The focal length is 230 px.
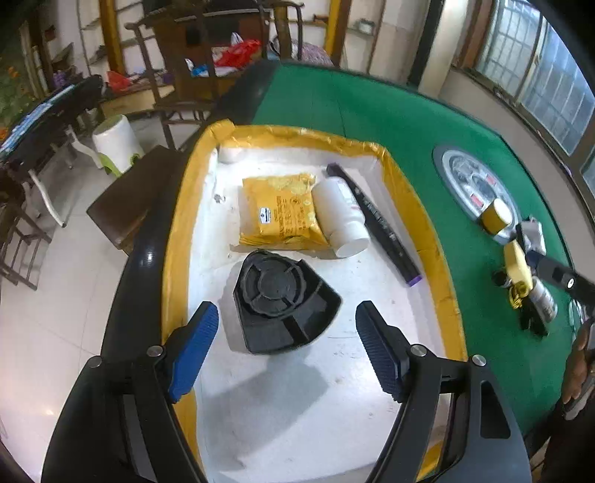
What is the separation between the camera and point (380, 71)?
5.074ft

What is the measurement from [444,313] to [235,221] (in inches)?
7.19

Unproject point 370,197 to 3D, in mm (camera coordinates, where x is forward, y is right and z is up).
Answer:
(213, 83, 47)

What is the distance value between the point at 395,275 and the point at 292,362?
0.360 feet

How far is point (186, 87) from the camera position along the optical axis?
0.783 m

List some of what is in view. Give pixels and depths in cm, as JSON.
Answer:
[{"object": "black marker", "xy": [376, 219], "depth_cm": 18.9}, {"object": "yellow snack packet", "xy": [279, 216], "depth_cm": 16.1}, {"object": "white bottle", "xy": [342, 216], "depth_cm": 16.5}]

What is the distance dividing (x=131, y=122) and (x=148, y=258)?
228.1 cm

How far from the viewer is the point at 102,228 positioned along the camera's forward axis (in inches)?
19.55

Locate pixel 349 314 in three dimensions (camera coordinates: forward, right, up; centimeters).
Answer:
(16.1, 4.6, -5.2)

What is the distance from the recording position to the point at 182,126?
1453mm

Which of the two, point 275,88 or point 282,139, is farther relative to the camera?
point 275,88

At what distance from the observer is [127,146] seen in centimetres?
110.8

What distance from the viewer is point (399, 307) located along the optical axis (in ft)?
0.542

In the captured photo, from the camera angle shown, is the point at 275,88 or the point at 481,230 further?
the point at 275,88

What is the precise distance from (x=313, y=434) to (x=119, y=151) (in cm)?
160.4

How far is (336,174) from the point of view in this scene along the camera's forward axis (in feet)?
0.708

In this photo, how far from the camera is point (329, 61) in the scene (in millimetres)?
1423

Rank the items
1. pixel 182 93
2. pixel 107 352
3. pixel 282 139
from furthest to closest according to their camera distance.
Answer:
pixel 182 93 > pixel 282 139 > pixel 107 352
